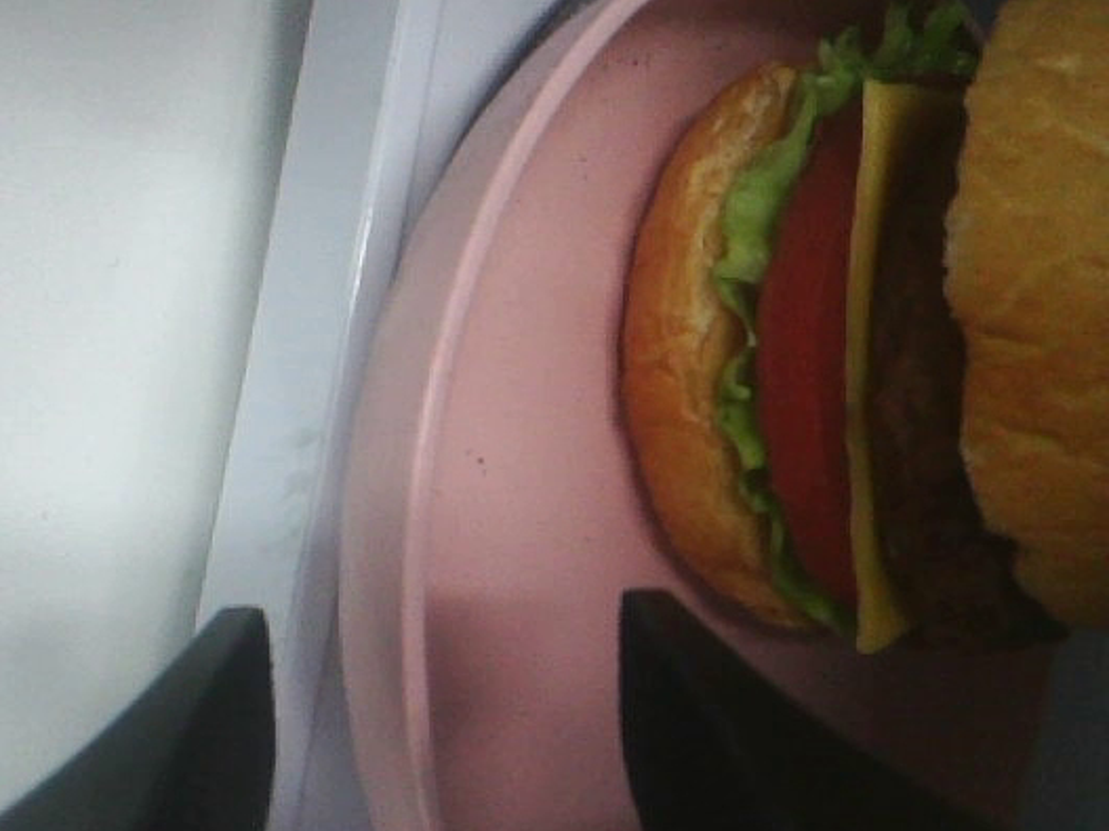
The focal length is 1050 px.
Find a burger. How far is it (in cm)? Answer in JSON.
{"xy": [868, 308], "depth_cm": 15.6}
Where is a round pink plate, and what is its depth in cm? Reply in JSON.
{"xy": [499, 529], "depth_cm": 17.5}
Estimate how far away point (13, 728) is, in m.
0.177
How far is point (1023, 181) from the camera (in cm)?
13.4
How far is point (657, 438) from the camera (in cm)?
17.8
